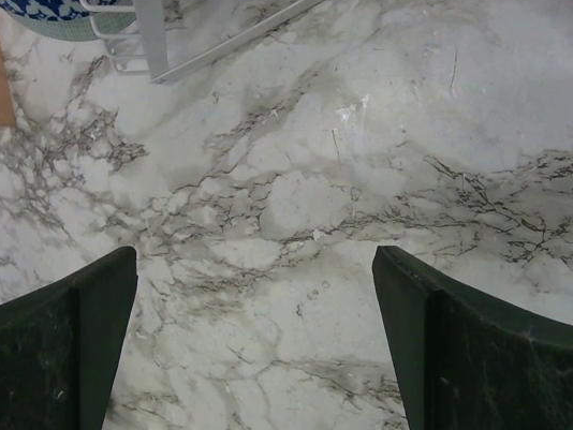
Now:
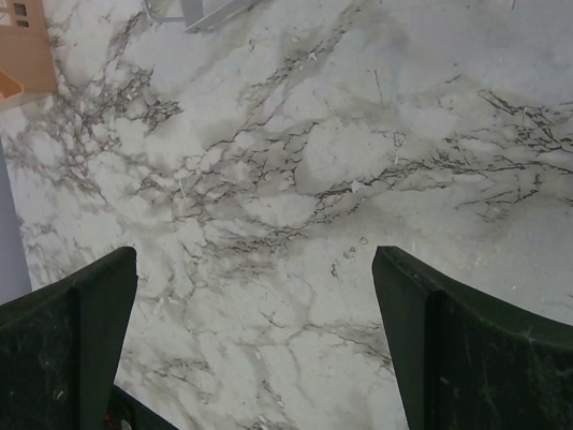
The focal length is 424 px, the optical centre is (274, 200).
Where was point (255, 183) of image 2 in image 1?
[222, 227]
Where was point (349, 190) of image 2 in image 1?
[311, 237]
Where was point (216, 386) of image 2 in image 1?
[186, 419]
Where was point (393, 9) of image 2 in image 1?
[347, 77]
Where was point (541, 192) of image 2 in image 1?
[479, 247]
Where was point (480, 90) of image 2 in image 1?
[425, 155]
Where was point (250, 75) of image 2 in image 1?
[215, 125]
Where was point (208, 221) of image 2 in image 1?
[176, 260]
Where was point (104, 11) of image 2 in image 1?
[65, 50]
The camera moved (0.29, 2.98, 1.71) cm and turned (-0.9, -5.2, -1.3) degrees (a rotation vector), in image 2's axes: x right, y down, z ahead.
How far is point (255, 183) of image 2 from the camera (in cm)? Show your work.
In image 1: (222, 227)
Lens distortion: small
Without the rotation = (222, 227) rotated by (0.9, 5.2, 1.3) degrees = (260, 219)
Disparity in y = 219 - 183 = 36 px
Pixels from centre = 219 - 200 = 19 px
Depth = (focal length · move down - pixels from centre · move ahead) / disparity = (424 · 2.98 - 19 · 1.71) / 36 = (1263.52 - 32.49) / 36 = 1231.03 / 36 = 34.2 cm
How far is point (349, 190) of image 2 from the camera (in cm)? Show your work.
In image 1: (311, 237)
Lens distortion: small
Without the rotation = (311, 237) rotated by (0.9, 5.2, 1.3) degrees = (349, 232)
Disparity in y = 232 - 190 = 42 px
Pixels from centre = 232 - 200 = 32 px
Depth = (focal length · move down - pixels from centre · move ahead) / disparity = (424 · 2.98 - 32 · 1.71) / 42 = (1263.52 - 54.72) / 42 = 1208.8 / 42 = 28.8 cm
